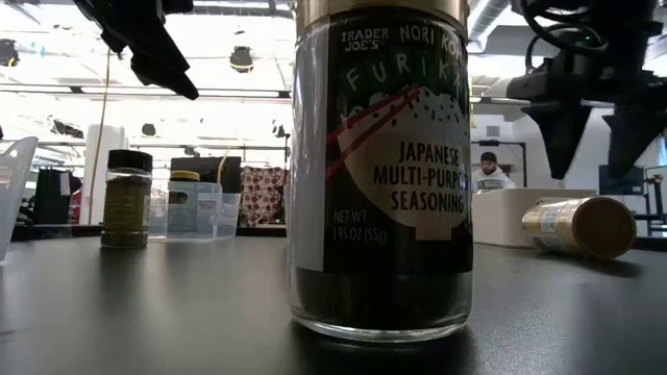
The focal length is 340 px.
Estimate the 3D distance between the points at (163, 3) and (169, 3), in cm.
0.7
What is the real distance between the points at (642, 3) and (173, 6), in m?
0.482
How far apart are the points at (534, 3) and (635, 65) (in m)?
0.108
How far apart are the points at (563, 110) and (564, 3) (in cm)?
9.4
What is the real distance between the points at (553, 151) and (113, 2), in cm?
44.2
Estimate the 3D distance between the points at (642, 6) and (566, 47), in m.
0.061
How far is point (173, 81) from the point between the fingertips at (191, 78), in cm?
4.2
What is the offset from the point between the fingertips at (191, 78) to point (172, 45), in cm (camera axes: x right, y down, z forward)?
-0.4, -2.2, -3.6
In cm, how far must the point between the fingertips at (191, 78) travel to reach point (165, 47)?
4.4
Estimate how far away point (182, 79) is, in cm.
40.9
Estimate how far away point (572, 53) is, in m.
0.352
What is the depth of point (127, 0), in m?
0.320
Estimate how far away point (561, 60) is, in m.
0.348
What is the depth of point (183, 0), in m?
0.410
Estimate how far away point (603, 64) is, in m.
0.312
